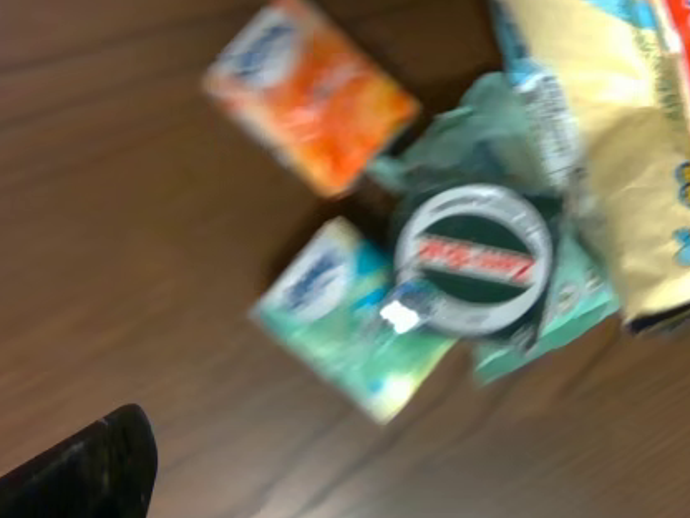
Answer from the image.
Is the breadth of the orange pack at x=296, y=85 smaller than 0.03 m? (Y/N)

N.

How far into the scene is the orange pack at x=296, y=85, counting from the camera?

0.221 m.

